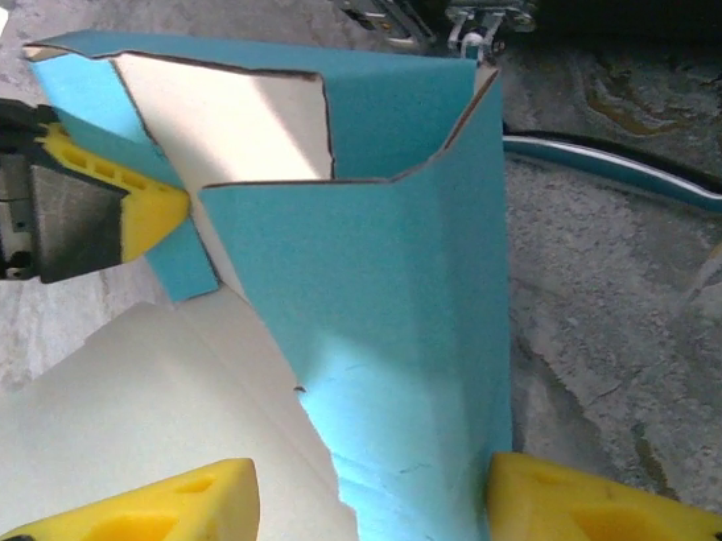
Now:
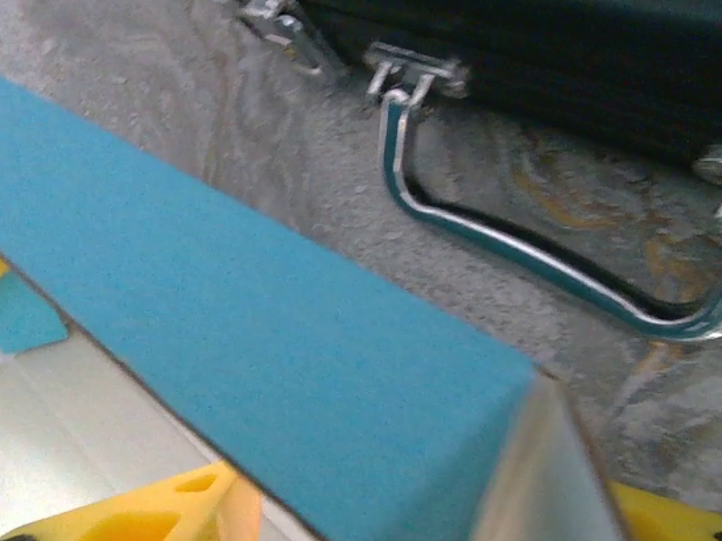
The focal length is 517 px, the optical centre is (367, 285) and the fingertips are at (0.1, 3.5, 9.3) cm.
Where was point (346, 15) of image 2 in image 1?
out of view
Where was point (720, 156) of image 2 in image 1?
out of view
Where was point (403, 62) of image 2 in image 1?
[478, 9]
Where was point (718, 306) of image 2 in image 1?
out of view
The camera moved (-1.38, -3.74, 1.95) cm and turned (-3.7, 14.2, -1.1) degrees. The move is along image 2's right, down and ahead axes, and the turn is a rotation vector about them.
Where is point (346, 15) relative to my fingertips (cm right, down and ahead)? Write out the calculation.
Match in image 1: out of view, so can't triangulate
Depth ≈ 14.1 cm
Right of the camera = (x - centre x) · depth / focal length = (346 - 367) · 14.1 / 517 = -0.6 cm
Down from the camera = (y - centre y) · depth / focal length = (15 - 285) · 14.1 / 517 = -7.4 cm
From the fingertips = (right, down, depth) - fingertips = (-0.6, -7.4, 14.1) - (0.1, 3.5, 9.3) = (-0.7, -10.9, 4.8) cm
Would closing now pinch that exact spot? no
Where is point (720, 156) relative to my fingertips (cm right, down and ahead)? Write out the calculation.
Match in image 1: out of view, so can't triangulate
Depth ≈ 10.4 cm
Right of the camera = (x - centre x) · depth / focal length = (720 - 367) · 10.4 / 517 = 7.1 cm
Down from the camera = (y - centre y) · depth / focal length = (156 - 285) · 10.4 / 517 = -2.6 cm
From the fingertips = (right, down, depth) - fingertips = (7.1, -2.6, 10.4) - (0.1, 3.5, 9.3) = (7.0, -6.1, 1.1) cm
Would closing now pinch that exact spot? no
